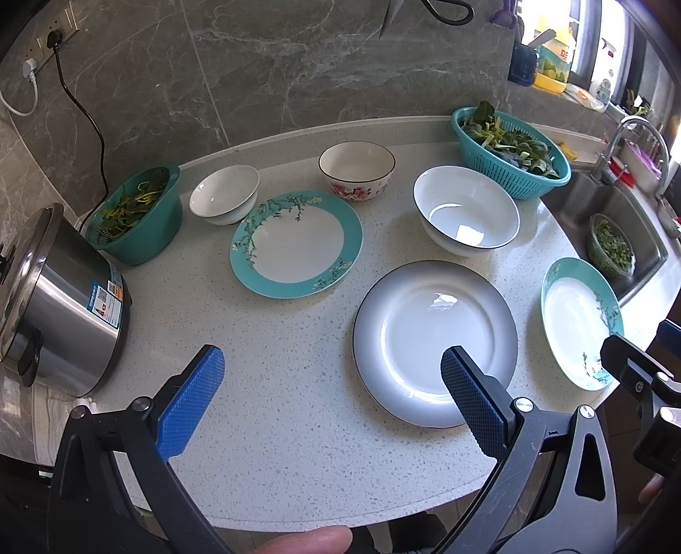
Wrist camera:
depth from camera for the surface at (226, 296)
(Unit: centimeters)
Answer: 29.9
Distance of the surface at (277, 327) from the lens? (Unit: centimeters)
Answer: 28.1
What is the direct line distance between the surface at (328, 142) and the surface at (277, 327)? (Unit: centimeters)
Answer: 30.8
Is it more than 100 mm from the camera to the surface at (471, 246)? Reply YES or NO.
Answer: YES.
